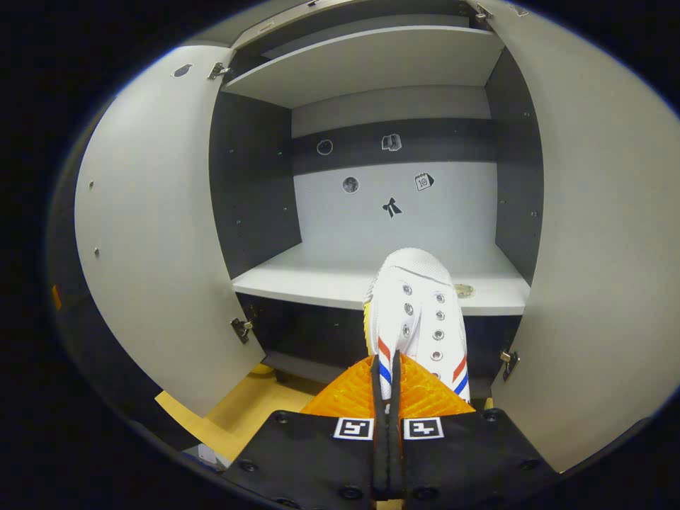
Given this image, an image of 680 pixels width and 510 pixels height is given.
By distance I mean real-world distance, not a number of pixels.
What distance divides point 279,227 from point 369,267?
0.262 metres

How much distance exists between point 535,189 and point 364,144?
378mm

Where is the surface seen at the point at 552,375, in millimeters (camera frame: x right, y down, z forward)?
(182, 128, 105)

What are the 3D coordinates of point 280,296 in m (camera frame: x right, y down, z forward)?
(-0.094, 0.070, 0.335)

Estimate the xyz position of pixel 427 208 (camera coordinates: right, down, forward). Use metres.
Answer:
(0.188, -0.118, 0.461)

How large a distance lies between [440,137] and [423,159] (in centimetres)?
6.9

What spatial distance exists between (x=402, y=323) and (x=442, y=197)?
399 mm

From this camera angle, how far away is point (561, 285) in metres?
0.128

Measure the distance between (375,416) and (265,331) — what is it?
43.8cm

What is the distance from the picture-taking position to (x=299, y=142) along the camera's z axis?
1.691 ft

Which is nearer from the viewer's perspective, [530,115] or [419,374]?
[419,374]

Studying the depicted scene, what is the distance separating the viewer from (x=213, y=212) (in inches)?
14.00

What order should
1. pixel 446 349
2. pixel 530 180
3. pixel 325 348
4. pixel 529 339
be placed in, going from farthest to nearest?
pixel 325 348, pixel 530 180, pixel 529 339, pixel 446 349

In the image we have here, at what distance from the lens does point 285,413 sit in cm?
6.8

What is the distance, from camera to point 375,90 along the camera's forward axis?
1.295ft

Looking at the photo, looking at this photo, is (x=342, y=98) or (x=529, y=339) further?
(x=342, y=98)

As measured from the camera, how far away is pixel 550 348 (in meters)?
0.124

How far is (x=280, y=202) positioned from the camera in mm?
529

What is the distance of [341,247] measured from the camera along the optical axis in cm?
53.8

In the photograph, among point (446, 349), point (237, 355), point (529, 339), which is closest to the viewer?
point (446, 349)

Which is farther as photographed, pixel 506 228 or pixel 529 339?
pixel 506 228

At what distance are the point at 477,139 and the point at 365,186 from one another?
0.282 meters

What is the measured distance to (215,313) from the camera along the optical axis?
0.344m
